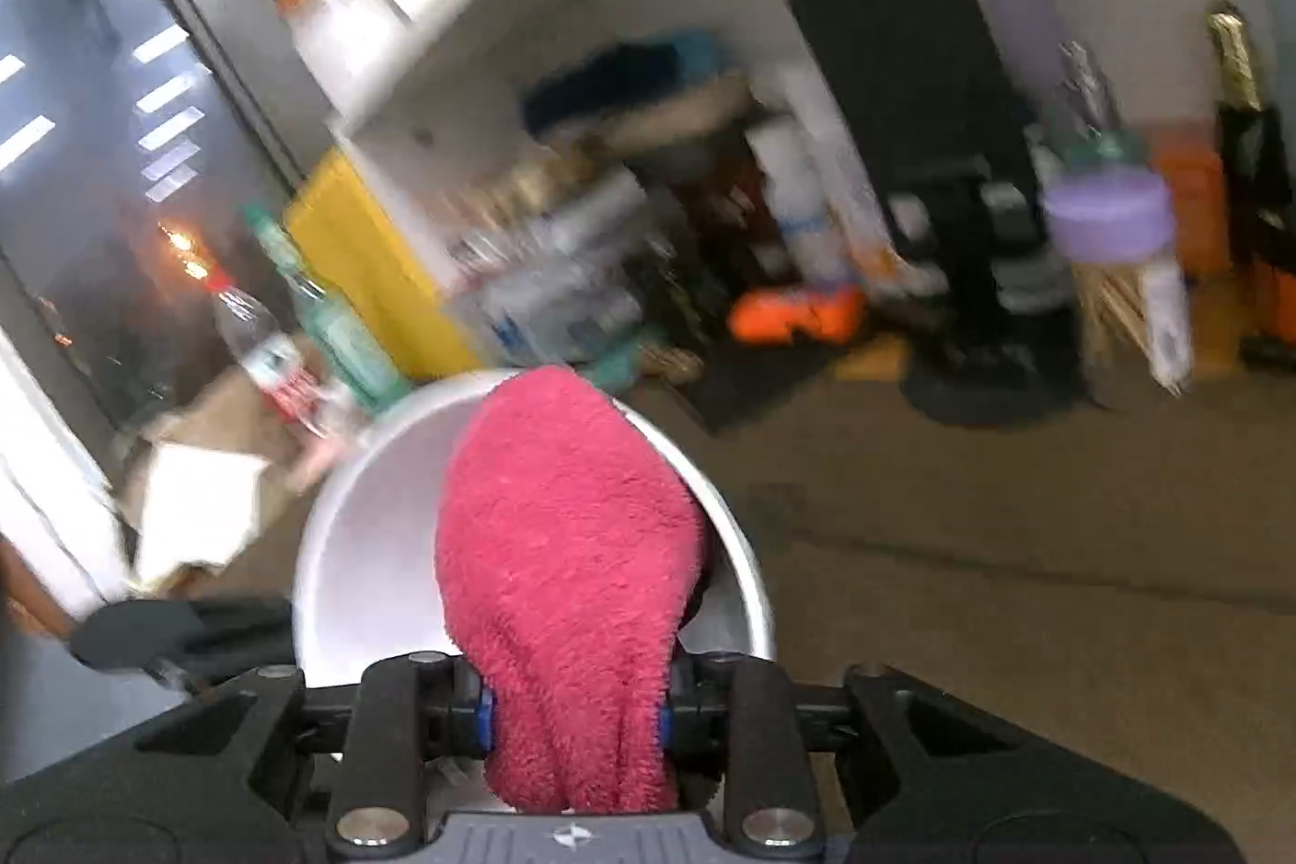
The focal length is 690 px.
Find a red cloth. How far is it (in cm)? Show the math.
Position in the image: (566, 531)
Edges: (437, 578), (685, 605)
Size in the image = sqrt((685 - 437)**2 + (605 - 578)**2) = 249 px
Actual size ~ 4.1 cm
Depth = focal length * actual size / size in the image = 690 * 4.1 / 249 = 11.4 cm
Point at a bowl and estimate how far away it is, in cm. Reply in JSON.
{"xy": [367, 602], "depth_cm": 18.2}
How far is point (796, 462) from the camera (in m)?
0.263
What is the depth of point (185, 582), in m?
0.566
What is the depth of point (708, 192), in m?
0.371
